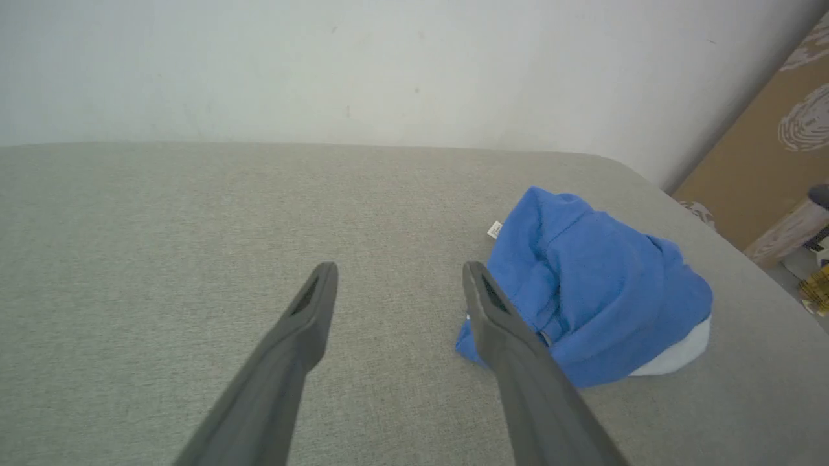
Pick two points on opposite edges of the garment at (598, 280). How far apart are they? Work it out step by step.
True size ~ 15.8 cm
Endpoints: (529, 190), (657, 356)
Size in the image = sqrt((657 - 529)**2 + (356 - 190)**2) = 210 px
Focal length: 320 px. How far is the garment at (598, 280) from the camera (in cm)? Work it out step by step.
Depth = focal length * true size / size in the image = 320 * 15.8 / 210 = 24.1 cm
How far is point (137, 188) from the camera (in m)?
0.317
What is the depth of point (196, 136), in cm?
54.7
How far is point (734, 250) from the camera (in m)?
0.464
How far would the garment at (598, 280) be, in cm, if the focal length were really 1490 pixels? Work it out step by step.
Depth = focal length * true size / size in the image = 1490 * 15.8 / 210 = 112.1 cm
